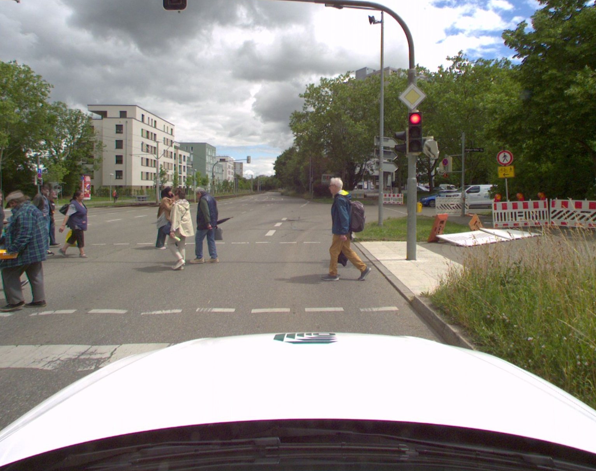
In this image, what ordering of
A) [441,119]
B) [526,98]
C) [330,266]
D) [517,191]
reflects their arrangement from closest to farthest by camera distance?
1. [330,266]
2. [526,98]
3. [517,191]
4. [441,119]

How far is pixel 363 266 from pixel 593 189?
42.2ft

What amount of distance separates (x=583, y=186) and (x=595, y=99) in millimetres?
4850

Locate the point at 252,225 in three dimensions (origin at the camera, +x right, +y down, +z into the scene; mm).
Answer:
(-1912, -442, 15867)

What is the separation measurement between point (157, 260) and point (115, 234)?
20.4ft

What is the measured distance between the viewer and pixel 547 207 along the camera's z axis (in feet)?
56.4

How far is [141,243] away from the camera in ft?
36.7

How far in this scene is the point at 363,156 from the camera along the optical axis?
44478mm

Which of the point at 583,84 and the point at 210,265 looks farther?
the point at 583,84

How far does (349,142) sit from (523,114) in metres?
26.0

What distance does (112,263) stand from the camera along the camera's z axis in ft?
27.1

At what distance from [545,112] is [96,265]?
1615 cm

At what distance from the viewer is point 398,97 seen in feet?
24.1

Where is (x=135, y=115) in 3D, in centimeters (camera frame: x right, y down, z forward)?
(-3147, -2283, 7100)

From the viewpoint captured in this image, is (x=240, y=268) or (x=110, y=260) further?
(x=110, y=260)

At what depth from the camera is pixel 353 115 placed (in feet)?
143

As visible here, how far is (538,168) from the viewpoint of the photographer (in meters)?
17.7

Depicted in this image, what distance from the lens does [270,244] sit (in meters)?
10.9

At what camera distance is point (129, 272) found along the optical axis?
7.49m

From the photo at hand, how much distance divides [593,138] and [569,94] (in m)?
5.72

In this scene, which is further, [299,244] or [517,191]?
[517,191]

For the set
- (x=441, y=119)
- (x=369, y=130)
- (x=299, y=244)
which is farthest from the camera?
(x=369, y=130)

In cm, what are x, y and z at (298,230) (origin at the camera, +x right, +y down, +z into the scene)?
(0, -23, 1429)
